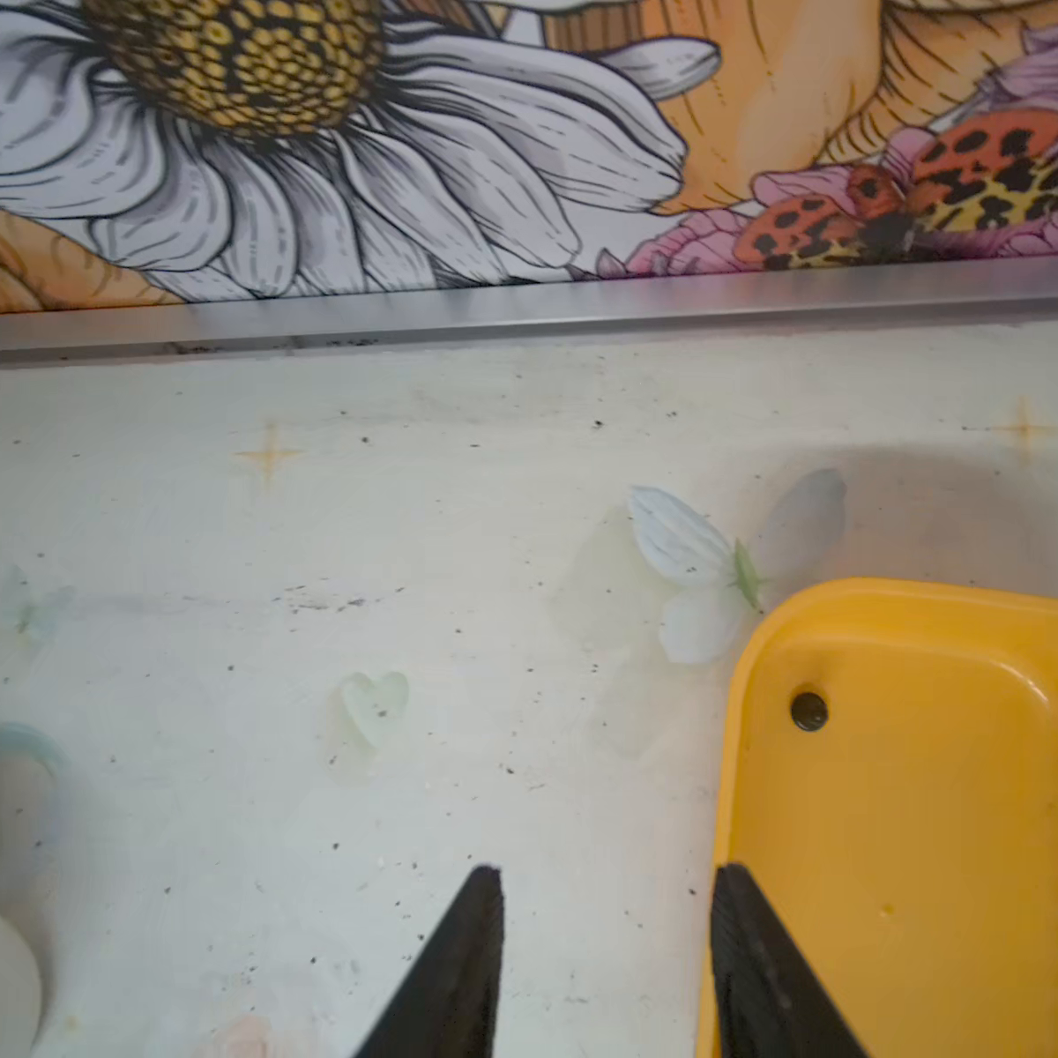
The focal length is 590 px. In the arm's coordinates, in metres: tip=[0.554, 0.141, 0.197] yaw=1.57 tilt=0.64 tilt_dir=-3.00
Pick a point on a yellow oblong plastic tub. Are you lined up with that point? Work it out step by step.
Yellow oblong plastic tub: pixel (984, 843)
Where the gripper would land, going straight down: (640, 745)
Gap right in the picture ≈ 0.146 m
Gap up in the picture ≈ -0.035 m
Picture right, in the arm's axes = (cos(yaw), sin(yaw)) = (cos(1.57), sin(1.57)) = (0.001, 1.000)
Picture up, in the arm's axes = (-sin(yaw), cos(yaw)) = (-1.000, 0.001)
Move = gap right × picture right + gap up × picture up = 0.146 × (0.001, 1.000) + (-0.035) × (-1.000, 0.001) = (0.035, 0.146) m
New position = tip + move = (0.554, 0.141) + (0.035, 0.146) = (0.589, 0.287) m
Distance to move = √(0.035² + 0.146²) = 0.150 m
Lined up (within 0.02 m)? 0.150 ≥ 0.02, so no
